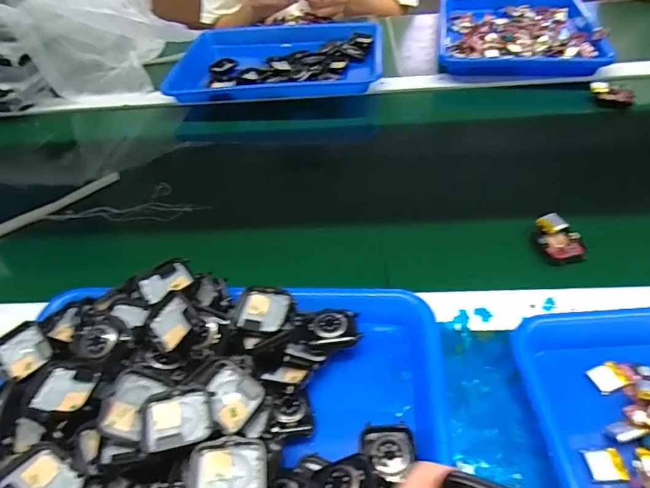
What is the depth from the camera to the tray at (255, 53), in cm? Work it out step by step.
Edges: (170, 70), (383, 59)
Real span across the line of sight ~ 35.6 cm
Span in pixels = sqrt((383 - 170)**2 + (70 - 59)**2) = 213 px
Focal length ~ 450 px
Depth = focal length * real span / span in pixels = 450 * 35.6 / 213 = 75.2 cm
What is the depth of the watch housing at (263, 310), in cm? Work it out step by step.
Edges: (235, 308), (291, 308)
Real span across the line of sight ~ 4.3 cm
Span in pixels = 291 - 235 = 56 px
Depth = focal length * real span / span in pixels = 450 * 4.3 / 56 = 34.6 cm
